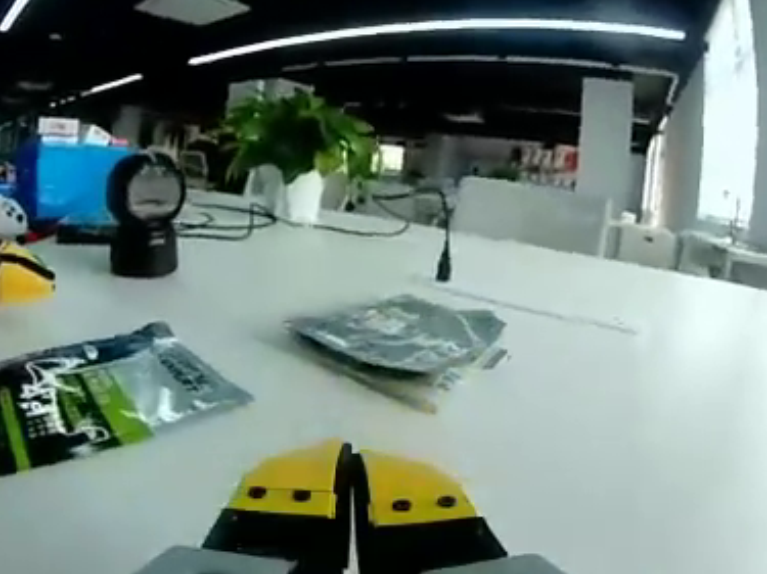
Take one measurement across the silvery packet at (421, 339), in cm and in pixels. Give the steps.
Actual size ≈ 15.3 cm
Edge pixels: (296, 318), (490, 351)
Size in pixels = √((490 - 296)² + (351 - 318)²) = 197 px
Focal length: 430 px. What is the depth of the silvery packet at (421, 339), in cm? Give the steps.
Distance from the camera = focal length · actual size / size in pixels = 430 · 15.3 / 197 = 33.4 cm
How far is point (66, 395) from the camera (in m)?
0.177
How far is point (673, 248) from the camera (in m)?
2.316
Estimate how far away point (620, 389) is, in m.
0.264
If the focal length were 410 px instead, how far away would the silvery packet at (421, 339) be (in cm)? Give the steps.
Distance from the camera = focal length · actual size / size in pixels = 410 · 15.3 / 197 = 31.8 cm
